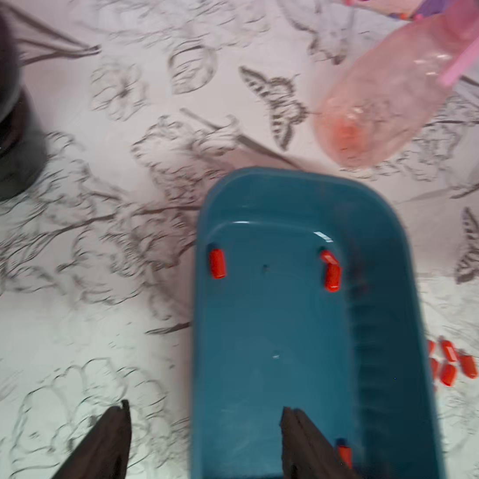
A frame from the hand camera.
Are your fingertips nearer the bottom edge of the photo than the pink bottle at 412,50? yes
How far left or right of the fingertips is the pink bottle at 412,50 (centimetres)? 14.7cm right
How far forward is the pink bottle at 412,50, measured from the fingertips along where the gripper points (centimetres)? 18.7cm
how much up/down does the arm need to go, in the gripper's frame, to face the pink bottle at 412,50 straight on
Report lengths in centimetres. 11.7cm up
